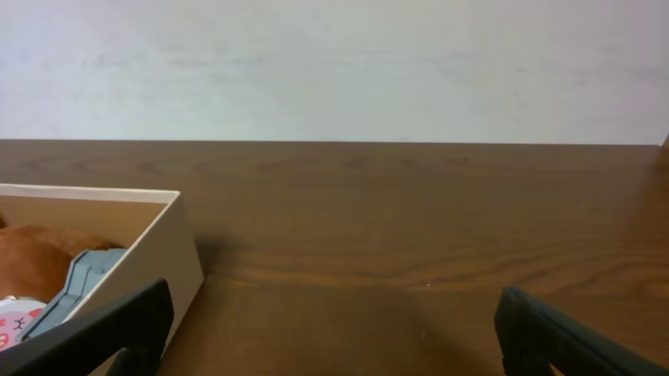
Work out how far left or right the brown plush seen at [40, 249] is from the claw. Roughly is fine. Left by 8 inches
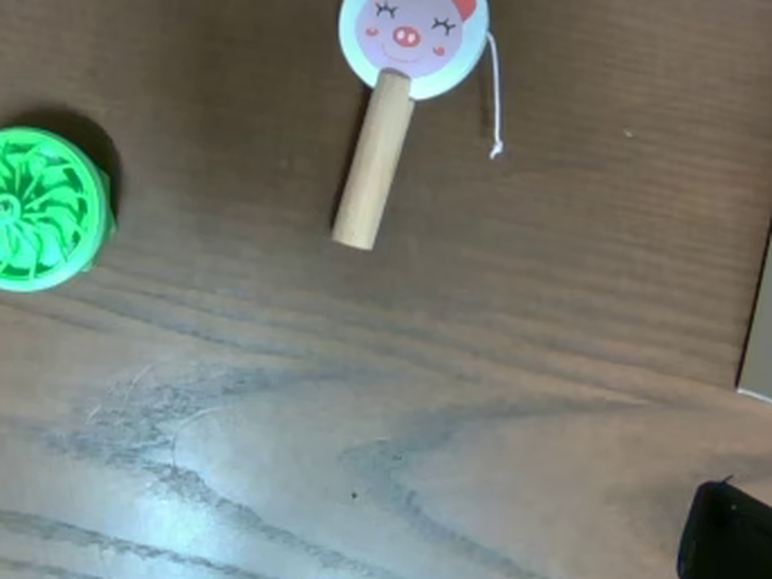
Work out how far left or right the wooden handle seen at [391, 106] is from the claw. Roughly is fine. Right by 1 inch
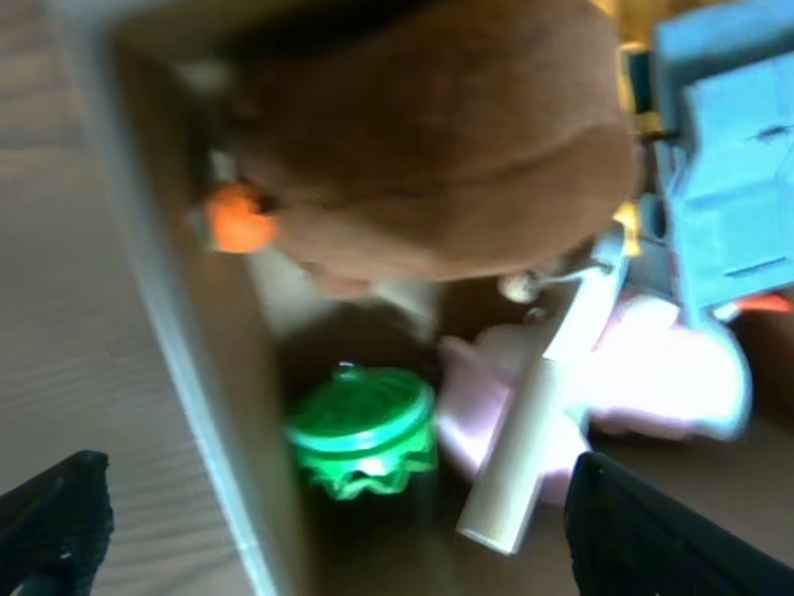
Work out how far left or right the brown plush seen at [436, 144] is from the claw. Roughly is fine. Right by 1 inch
